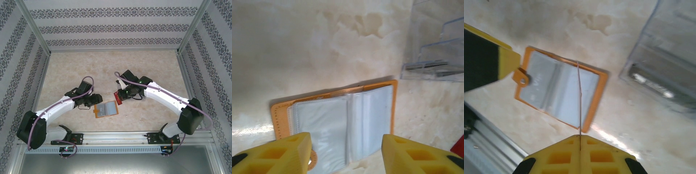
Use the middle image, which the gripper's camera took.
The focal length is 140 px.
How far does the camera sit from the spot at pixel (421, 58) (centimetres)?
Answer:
22.6 cm
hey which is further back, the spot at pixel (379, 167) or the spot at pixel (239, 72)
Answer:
The spot at pixel (379, 167)
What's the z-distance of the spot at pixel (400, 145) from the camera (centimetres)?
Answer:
7.3 cm
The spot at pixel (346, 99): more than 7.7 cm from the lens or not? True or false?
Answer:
True
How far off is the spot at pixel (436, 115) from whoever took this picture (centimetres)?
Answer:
29.7 cm
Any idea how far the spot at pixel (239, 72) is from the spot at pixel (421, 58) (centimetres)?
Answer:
23.8 cm
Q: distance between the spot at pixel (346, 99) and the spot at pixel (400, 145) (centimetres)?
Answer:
9.0 cm
